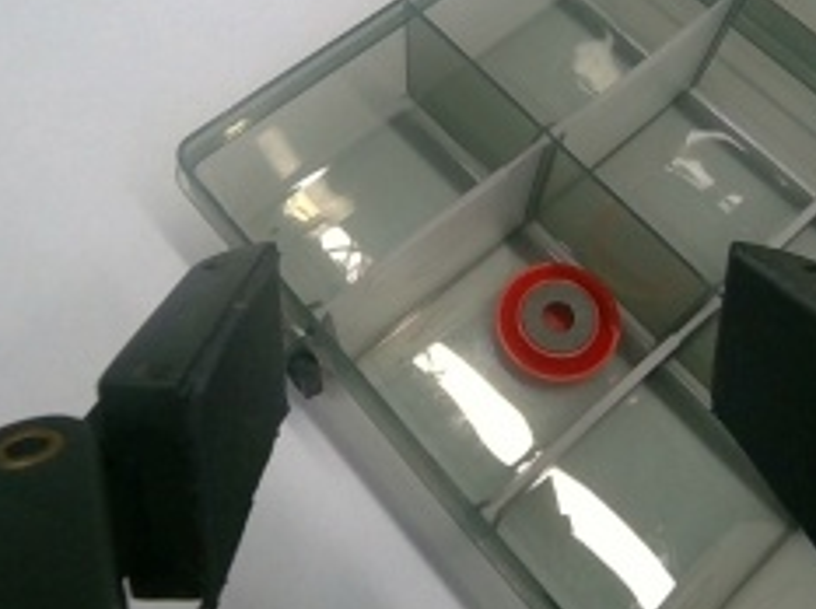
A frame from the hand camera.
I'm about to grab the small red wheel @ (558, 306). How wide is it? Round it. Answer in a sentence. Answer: My estimate is 3 cm.
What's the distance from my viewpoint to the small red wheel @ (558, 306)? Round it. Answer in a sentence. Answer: Its depth is about 18 cm.
